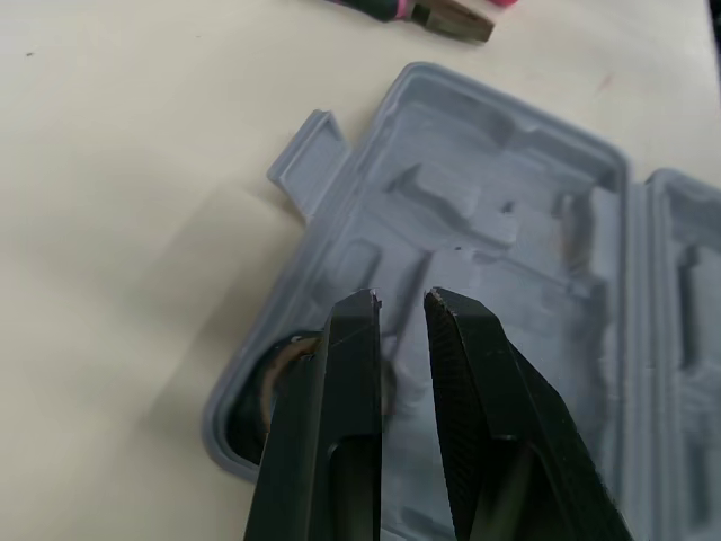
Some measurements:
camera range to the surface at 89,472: 11 cm
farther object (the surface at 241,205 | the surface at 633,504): the surface at 241,205
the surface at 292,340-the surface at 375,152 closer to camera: the surface at 292,340
